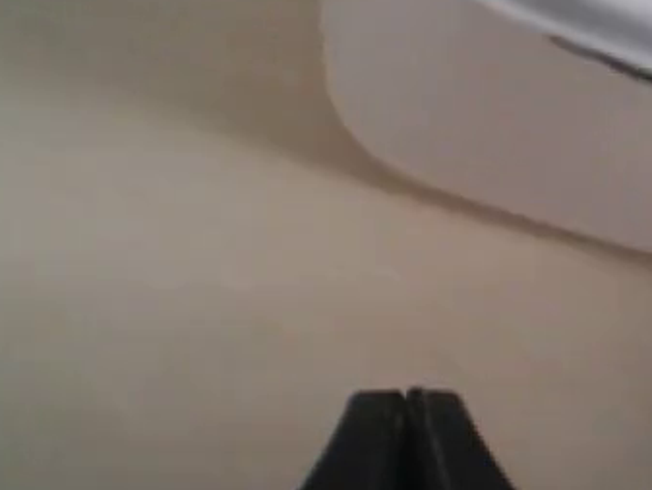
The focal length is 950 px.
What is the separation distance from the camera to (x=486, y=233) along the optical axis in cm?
18.2

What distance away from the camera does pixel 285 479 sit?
0.147 meters

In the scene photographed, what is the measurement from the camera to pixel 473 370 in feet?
0.549

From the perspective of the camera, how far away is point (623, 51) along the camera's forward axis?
0.129m

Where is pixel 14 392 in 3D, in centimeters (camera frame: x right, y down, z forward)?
(-4.3, 2.0, 13.9)

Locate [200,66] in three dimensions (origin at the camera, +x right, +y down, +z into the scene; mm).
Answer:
(-23, -33, 177)

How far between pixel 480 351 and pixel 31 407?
7.5cm

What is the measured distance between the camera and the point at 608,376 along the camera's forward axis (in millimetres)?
177

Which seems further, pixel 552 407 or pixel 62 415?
pixel 552 407

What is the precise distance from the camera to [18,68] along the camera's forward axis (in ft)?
0.535

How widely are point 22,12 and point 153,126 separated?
3.0 centimetres

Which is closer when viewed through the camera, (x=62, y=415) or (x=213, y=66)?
(x=62, y=415)

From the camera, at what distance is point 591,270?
0.188 metres

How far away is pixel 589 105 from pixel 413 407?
0.193 ft

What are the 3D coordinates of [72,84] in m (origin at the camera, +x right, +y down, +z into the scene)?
(-0.043, -0.027, 0.165)

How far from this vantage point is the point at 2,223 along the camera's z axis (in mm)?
150

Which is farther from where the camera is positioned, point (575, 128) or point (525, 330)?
point (525, 330)

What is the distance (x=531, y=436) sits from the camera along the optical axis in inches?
6.51

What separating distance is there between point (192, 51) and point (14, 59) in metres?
0.031

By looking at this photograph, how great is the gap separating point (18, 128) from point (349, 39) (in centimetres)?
5.8
